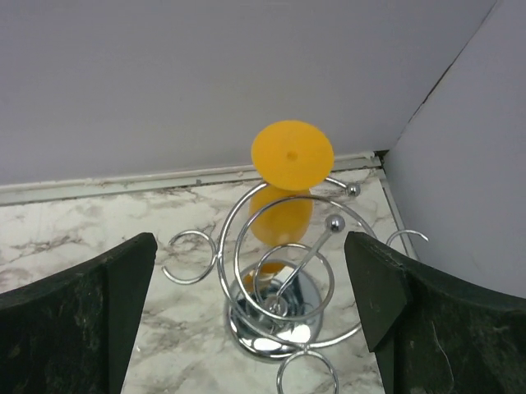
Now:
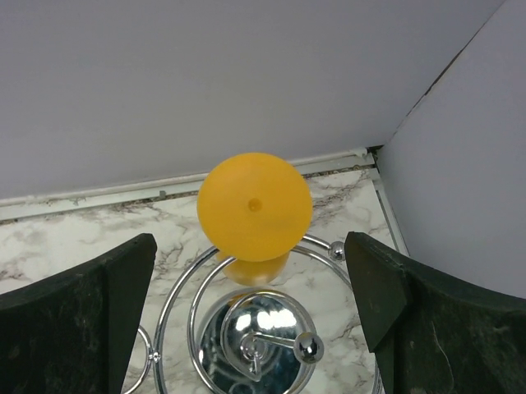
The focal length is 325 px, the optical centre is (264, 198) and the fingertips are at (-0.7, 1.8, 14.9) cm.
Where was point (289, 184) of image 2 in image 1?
[316, 143]
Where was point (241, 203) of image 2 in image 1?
[281, 155]
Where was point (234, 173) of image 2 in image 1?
[276, 134]
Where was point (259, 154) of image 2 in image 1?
[295, 122]
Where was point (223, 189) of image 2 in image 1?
[269, 144]
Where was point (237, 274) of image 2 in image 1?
[268, 231]
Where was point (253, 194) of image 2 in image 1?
[290, 148]
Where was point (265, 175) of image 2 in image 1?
[300, 136]
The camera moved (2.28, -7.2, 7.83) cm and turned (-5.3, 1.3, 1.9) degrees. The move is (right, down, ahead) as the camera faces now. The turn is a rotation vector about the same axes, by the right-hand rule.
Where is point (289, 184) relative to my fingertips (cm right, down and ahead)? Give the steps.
Match in image 1: (316, 143)
Lens distortion: small
Without the rotation = (316, 143) rotated by (5.3, -1.3, -1.9) degrees = (307, 110)
Parallax in y = 110 − 184 = -74 px
Pixels from centre = 110 − 198 = -88 px
Depth = (focal length × move down − pixels from centre × move ahead) / parallax = (325 × (-7.2) − (-88) × 7.83) / (-74) = (-2340 − (-689.04)) / (-74) = -1650.96 / (-74) = 22.3 cm
Right of the camera = (x − centre x) × depth / focal length = (289 − 264) × 22.3 / 325 = 1.7 cm
Down from the camera = (y − centre y) × depth / focal length = (184 − 198) × 22.3 / 325 = -1.0 cm
Offset = (right, down, depth) − fingertips = (1.7, -1.0, 22.3) − (-0.7, 1.8, 14.9) = (2.4, -2.8, 7.4) cm
Would the fingertips close on that exact spot? no
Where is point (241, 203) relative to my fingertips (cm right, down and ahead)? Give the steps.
Match in image 1: (281, 155)
Lens distortion: small
Without the rotation = (281, 155) rotated by (5.3, -1.3, -1.9) degrees = (272, 124)
Parallax in y = 124 − 203 = -79 px
Pixels from centre = 124 − 198 = -74 px
Depth = (focal length × move down − pixels from centre × move ahead) / parallax = (325 × (-7.2) − (-74) × 7.83) / (-79) = (-2340 − (-579.42)) / (-79) = -1760.58 / (-79) = 22.3 cm
Right of the camera = (x − centre x) × depth / focal length = (241 − 264) × 22.3 / 325 = -1.6 cm
Down from the camera = (y − centre y) × depth / focal length = (203 − 198) × 22.3 / 325 = 0.3 cm
Offset = (right, down, depth) − fingertips = (-1.6, 0.3, 22.3) − (-0.7, 1.8, 14.9) = (-0.9, -1.5, 7.4) cm
Would the fingertips close on that exact spot? no
